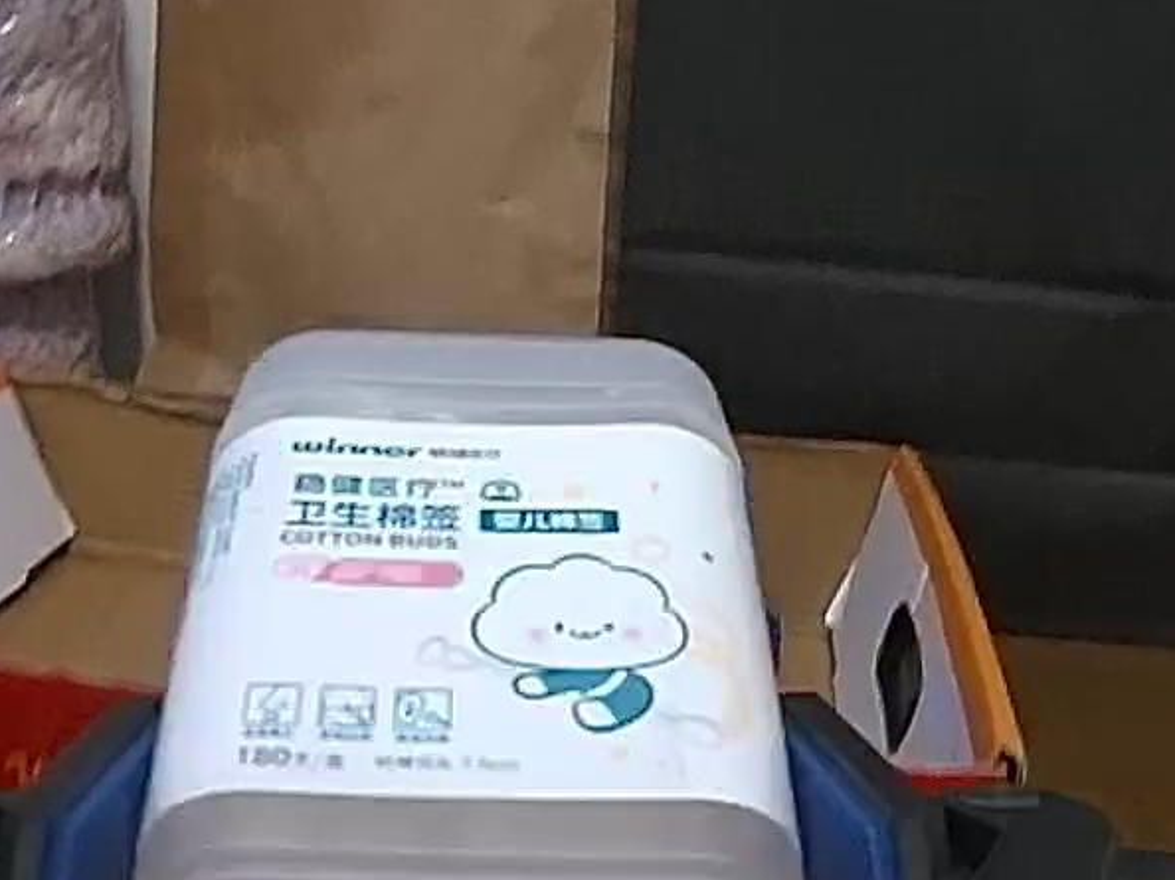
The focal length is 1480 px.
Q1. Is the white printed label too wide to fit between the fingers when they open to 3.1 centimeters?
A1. yes

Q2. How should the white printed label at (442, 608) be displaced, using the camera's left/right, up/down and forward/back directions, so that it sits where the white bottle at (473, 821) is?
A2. right: 0.3 centimeters, down: 1.5 centimeters, back: 2.0 centimeters

